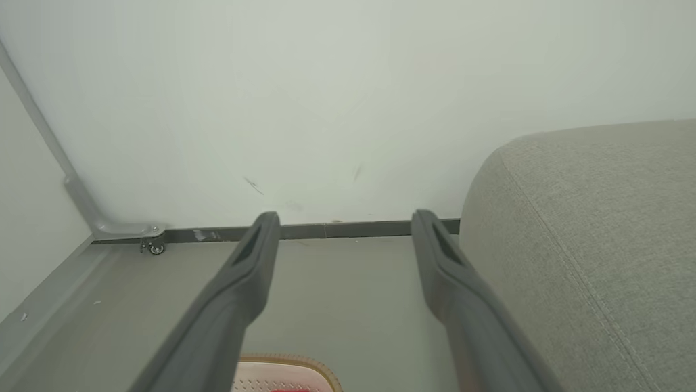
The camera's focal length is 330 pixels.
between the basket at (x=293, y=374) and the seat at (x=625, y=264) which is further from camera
the basket
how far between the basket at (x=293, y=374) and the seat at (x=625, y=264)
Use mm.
415 millimeters
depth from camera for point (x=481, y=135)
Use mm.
741 millimeters
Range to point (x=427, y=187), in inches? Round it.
32 inches
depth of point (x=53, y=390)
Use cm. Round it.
59 centimeters
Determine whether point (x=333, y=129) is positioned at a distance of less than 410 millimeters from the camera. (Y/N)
N
